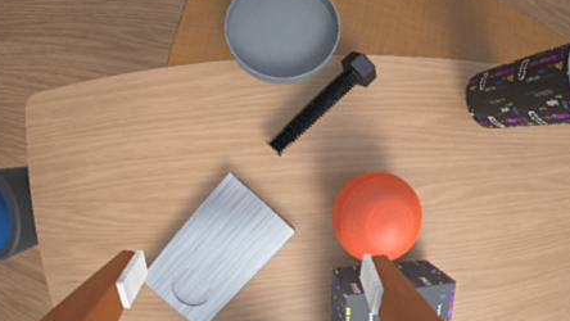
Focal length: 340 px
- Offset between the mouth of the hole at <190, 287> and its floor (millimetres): 3 millimetres
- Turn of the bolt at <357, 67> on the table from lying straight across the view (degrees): 44 degrees
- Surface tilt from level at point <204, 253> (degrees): 0 degrees
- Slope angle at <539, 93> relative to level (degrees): 90 degrees
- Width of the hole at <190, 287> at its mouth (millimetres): 34 millimetres
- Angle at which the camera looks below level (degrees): 87 degrees
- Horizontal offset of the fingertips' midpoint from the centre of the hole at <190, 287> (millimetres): 93 millimetres
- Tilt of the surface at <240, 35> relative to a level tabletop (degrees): 0 degrees
